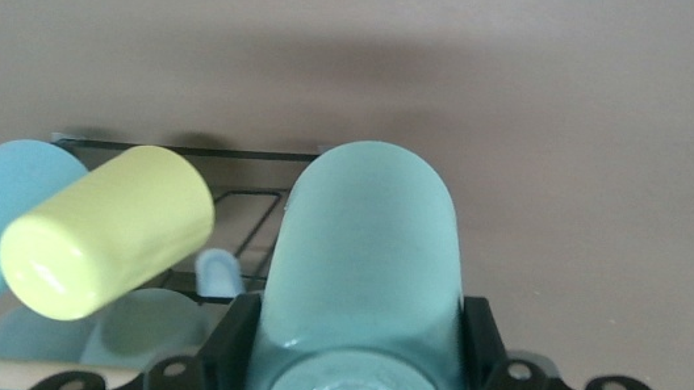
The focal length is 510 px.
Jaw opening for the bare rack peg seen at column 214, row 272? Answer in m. approx. 0.030 m
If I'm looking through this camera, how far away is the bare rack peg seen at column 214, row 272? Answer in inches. approx. 13.9 in
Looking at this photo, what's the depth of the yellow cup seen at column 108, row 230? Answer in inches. approx. 9.7 in
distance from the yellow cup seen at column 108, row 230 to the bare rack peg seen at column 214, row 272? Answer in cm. approx. 11.8 cm
